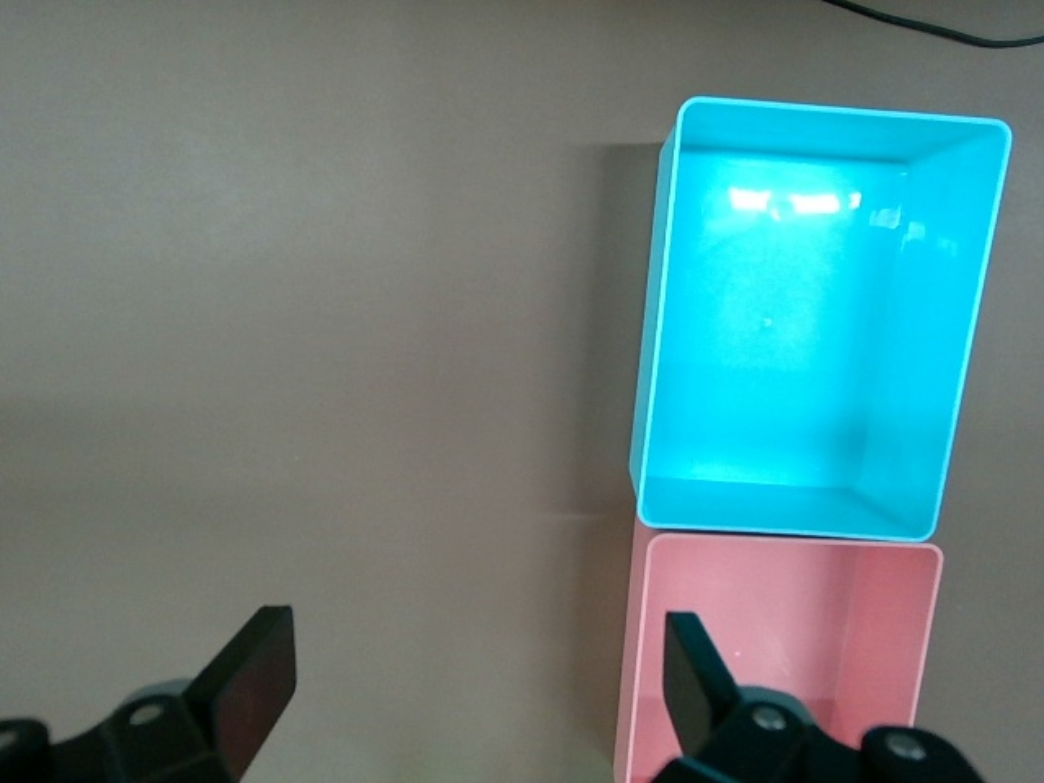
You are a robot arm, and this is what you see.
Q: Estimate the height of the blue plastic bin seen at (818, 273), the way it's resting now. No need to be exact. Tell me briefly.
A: I'd say 10 cm.
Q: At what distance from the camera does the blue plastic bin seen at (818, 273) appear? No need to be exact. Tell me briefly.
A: Roughly 56 cm from the viewpoint.
